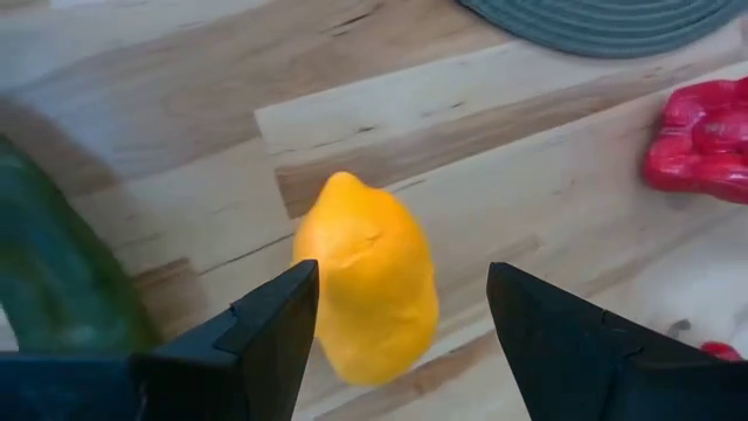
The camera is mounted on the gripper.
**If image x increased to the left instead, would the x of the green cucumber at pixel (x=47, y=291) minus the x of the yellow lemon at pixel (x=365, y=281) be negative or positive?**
Positive.

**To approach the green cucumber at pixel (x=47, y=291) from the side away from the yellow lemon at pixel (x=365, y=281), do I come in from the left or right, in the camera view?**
Left.

